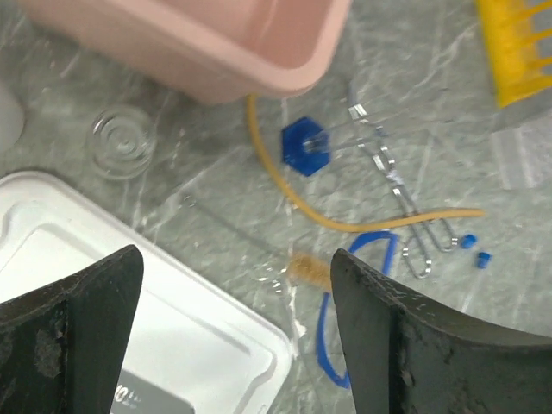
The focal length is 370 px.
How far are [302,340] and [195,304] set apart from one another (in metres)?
0.122

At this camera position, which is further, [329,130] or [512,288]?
[512,288]

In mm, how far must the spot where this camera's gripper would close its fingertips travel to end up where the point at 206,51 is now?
101

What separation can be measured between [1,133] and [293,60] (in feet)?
0.625

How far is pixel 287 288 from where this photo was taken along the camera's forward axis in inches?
14.28

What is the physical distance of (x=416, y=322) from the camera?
0.257 feet

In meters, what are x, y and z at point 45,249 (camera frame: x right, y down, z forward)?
(-0.170, 0.031, 0.262)

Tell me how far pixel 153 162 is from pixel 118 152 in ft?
0.094

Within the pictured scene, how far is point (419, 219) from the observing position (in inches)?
16.75

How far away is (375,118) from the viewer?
0.408 meters

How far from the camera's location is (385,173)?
414 mm

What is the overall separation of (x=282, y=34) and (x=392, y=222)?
237 millimetres

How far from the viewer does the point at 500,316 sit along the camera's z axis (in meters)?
0.496

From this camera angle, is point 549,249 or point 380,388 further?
point 549,249

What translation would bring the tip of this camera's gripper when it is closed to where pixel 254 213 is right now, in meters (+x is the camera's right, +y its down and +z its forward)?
(-0.004, -0.012, 0.199)

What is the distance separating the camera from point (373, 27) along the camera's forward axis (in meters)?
0.407

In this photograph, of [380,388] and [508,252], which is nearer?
[380,388]

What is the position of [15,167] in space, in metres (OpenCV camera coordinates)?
(-0.195, -0.029, 0.264)

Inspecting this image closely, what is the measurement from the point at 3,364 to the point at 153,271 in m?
0.241

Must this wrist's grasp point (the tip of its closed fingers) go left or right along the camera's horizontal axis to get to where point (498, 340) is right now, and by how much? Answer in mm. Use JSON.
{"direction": "right", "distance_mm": 52}

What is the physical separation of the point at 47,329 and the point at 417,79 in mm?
449

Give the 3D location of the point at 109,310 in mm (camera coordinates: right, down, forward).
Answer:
(-51, 31, 109)

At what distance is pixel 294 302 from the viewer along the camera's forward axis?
0.366 metres

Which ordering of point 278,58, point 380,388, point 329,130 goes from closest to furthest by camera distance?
1. point 380,388
2. point 278,58
3. point 329,130

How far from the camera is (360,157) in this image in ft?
1.310

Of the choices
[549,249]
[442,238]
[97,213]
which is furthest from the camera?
[549,249]

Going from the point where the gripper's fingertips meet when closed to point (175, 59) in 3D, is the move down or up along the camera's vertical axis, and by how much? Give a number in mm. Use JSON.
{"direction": "up", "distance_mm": 110}
